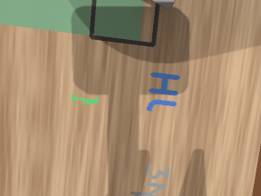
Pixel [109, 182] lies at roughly 21.1 cm from the camera.
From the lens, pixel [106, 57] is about 19.8 cm away.
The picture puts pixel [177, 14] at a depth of 19.0 cm.
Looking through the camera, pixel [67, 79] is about 20.3 cm away.
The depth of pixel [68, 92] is 20.4 cm.
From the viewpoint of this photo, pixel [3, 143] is 21.2 cm away.
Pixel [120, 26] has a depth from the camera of 19.5 cm.
